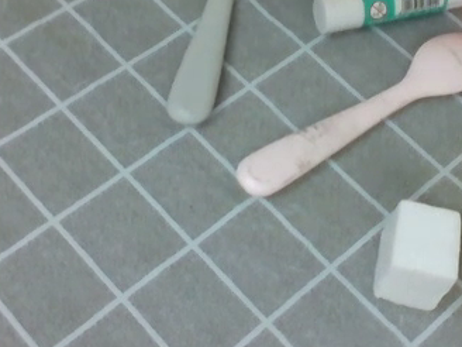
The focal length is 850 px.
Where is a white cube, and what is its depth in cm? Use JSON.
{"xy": [417, 268], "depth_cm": 34.9}
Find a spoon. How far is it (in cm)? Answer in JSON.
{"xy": [451, 62], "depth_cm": 44.1}
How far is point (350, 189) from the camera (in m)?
0.41
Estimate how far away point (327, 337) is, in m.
0.37
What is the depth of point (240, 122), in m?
0.42
